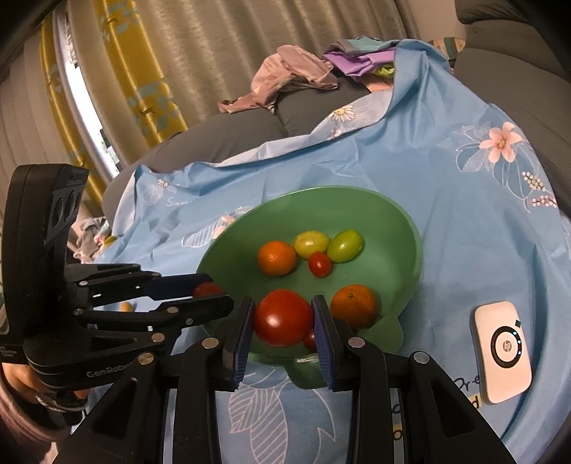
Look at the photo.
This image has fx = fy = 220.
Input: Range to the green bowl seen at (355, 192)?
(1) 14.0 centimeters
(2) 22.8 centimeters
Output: 2
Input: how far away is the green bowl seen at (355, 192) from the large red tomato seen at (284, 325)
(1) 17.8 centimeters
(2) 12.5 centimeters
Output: 1
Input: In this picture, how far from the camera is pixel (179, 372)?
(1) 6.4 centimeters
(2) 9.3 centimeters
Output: 1
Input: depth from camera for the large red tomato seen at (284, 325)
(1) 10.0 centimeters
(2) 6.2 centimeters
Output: 1
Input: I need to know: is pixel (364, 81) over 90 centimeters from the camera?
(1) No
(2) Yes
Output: 1
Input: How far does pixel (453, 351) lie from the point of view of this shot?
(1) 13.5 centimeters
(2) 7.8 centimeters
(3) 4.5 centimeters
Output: 1
